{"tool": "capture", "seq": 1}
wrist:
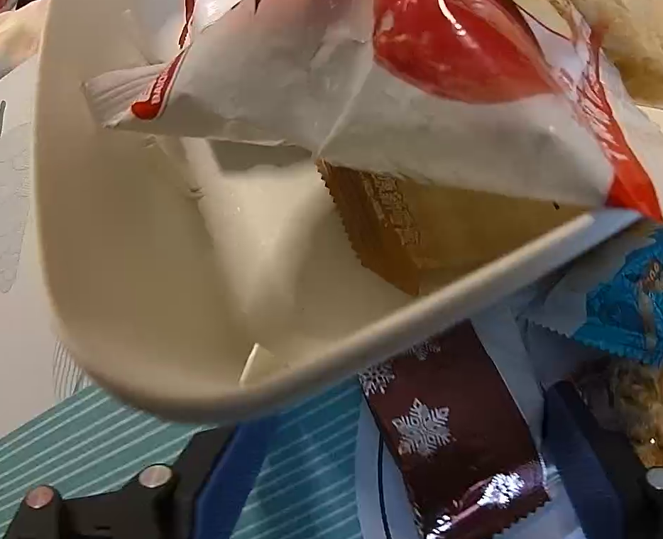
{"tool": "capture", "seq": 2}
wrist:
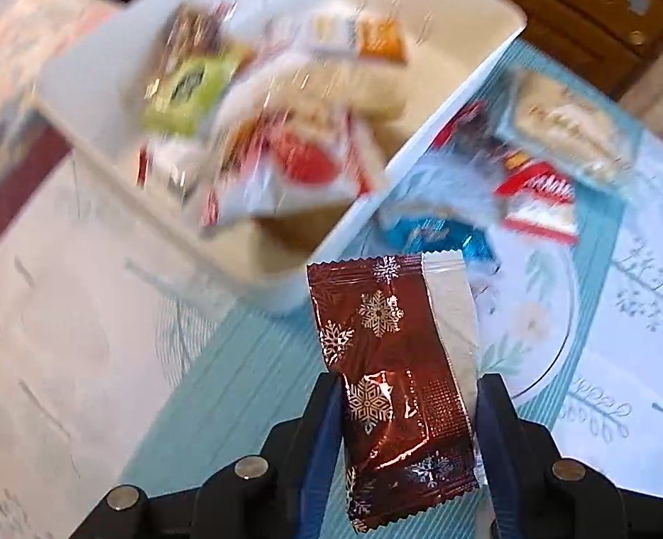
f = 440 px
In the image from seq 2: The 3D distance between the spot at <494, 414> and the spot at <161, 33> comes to 14.3 inches.
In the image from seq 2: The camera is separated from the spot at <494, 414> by 3.6 inches.
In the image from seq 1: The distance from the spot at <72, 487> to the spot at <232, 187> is 4.4 inches.
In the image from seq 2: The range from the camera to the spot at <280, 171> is 8.6 inches.
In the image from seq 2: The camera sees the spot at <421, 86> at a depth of 14.3 inches.
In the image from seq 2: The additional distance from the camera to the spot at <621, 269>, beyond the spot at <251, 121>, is 3.3 inches.
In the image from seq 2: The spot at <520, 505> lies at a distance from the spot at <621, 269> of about 13.2 inches.
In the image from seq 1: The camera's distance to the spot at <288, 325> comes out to 4.7 inches.
